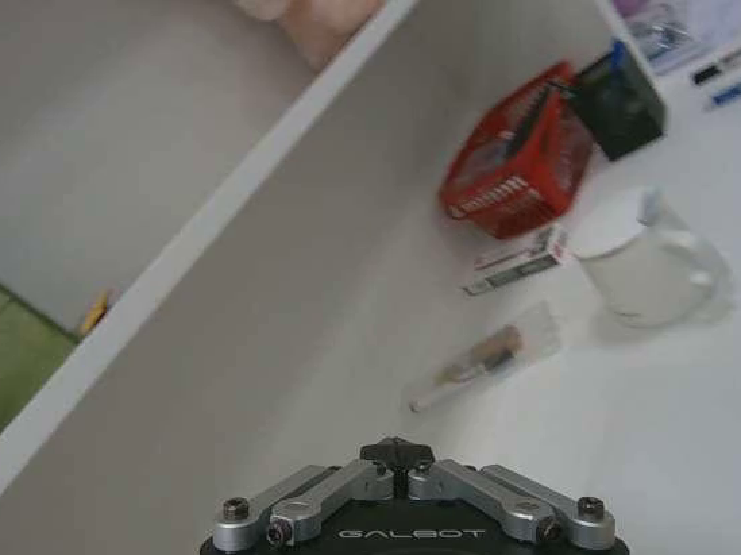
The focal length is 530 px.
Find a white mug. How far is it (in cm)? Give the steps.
Pixel: (655, 270)
Edges: (605, 203), (688, 313)
Apparent size = √((688 - 605)² + (313 - 203)²) = 138 px
Actual size ≈ 11.7 cm
Depth = focal length · actual size / apparent size = 530 · 11.7 / 138 = 44.9 cm
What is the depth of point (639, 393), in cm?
43.4
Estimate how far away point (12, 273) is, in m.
0.478
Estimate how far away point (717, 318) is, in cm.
42.6
